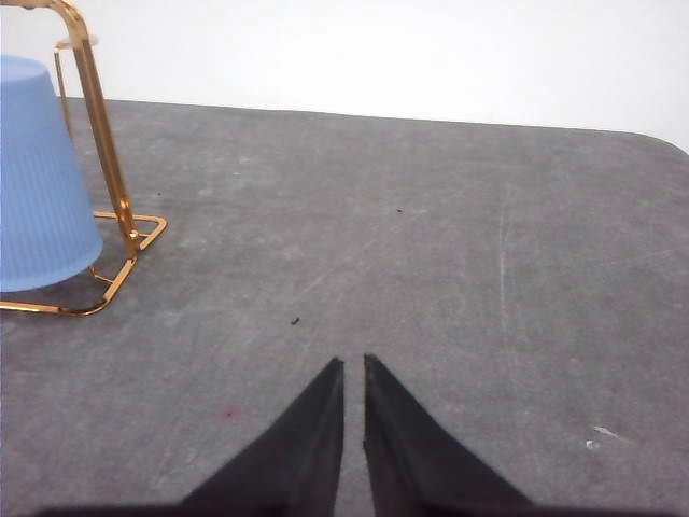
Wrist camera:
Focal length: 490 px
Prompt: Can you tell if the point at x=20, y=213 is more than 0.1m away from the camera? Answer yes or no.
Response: yes

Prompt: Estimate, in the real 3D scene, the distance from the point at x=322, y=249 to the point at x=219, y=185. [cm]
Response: 15.2cm

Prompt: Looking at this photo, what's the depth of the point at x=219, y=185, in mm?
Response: 476mm

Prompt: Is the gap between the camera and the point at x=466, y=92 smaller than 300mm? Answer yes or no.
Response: no

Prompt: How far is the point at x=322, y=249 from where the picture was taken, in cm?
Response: 38.8cm

